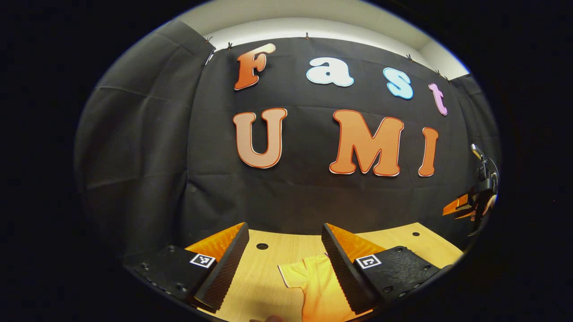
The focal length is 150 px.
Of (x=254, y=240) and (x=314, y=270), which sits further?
(x=254, y=240)

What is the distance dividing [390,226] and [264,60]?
1277 millimetres

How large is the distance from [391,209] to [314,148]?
542 millimetres

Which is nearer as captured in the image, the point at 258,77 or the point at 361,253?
the point at 361,253

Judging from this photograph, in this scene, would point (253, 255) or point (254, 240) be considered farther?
point (254, 240)

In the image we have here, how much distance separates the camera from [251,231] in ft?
2.24

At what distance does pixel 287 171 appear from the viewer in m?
0.66

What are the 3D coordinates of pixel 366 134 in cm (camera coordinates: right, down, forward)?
(34.4, -14.6, 54.7)

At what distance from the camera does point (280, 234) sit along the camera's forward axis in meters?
0.67

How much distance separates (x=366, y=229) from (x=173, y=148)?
43.65 inches

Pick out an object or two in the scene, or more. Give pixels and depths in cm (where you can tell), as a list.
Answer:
- black cloth wall [290, 197]: 67.2 cm
- yellow short-sleeved shirt [319, 286]
- wooden table [264, 273]

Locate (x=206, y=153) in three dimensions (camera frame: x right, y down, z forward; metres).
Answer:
(-0.420, -0.065, 0.651)

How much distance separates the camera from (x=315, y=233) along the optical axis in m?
0.68

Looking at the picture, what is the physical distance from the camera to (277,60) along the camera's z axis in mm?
583

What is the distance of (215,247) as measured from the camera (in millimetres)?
88

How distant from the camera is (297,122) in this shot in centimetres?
61.4

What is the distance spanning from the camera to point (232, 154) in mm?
708

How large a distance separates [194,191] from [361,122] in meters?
0.91
